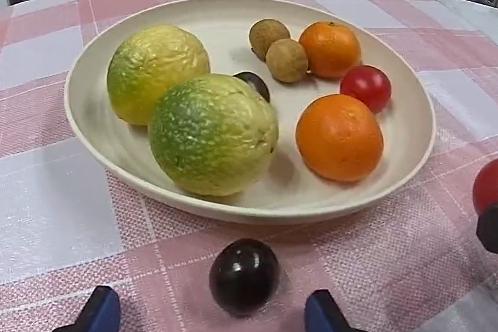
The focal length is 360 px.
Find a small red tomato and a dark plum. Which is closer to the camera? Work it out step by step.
Small red tomato: pixel (365, 87), depth ≈ 17.2 cm
Dark plum: pixel (243, 275), depth ≈ 11.3 cm
Comparison: 11.3 < 17.2
Closer to the camera: dark plum
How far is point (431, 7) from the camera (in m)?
0.343
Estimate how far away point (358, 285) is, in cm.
13.0
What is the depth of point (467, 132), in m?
0.192
